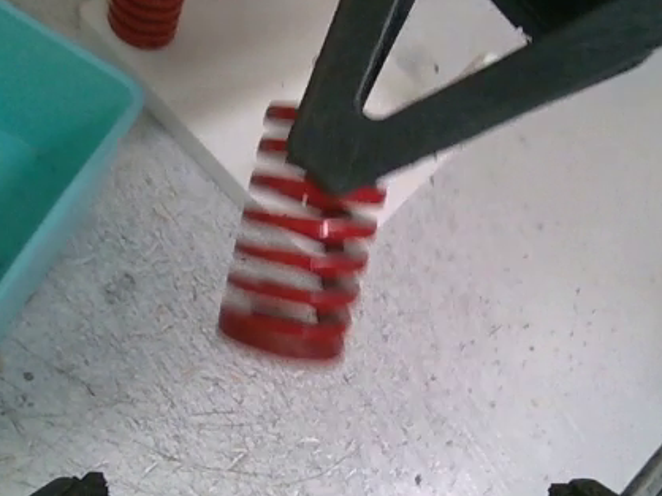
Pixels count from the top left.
what's the gap in depth from the surface at x=252, y=396 to the surface at x=631, y=477
(in cm) Format: JSON
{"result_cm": 6.6}

what is distance of the surface at x=197, y=423 to the camera
(in cm) Format: JSON
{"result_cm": 24.7}

Tell me the distance between the camera and the surface at x=108, y=441. (in cm) Format: JSON
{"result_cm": 23.2}

What distance is the surface at x=111, y=141 from the camera at, in cm? Format: JSON
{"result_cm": 19.7}

Find the distance between the surface at x=467, y=495 and the camera. (in cm) Format: JSON
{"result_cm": 28.3}

Please estimate how far the surface at x=252, y=396 lies from the surface at x=369, y=38. (in cm) Format: JSON
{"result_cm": 18.0}

